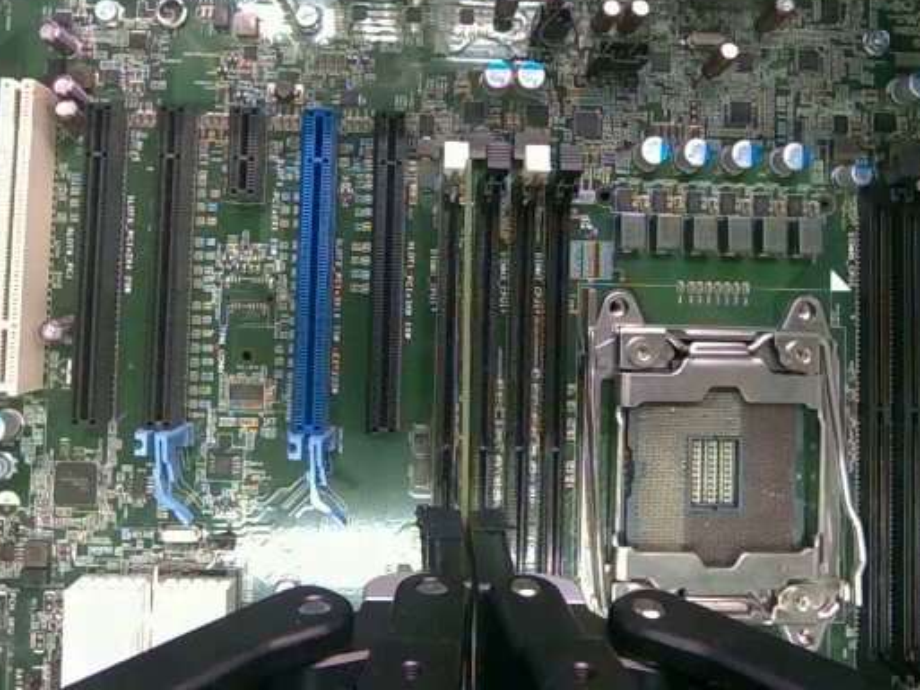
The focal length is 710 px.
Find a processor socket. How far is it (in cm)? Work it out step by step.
Pixel: (718, 457)
Edges: (581, 466), (846, 472)
Span in the image = sqrt((846 - 581)**2 + (472 - 466)**2) = 265 px
True span ~ 7.8 cm
Depth = focal length * true span / span in the image = 710 * 7.8 / 265 = 20.9 cm
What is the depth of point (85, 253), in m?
0.202
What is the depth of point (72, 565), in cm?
20.0
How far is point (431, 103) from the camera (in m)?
0.210
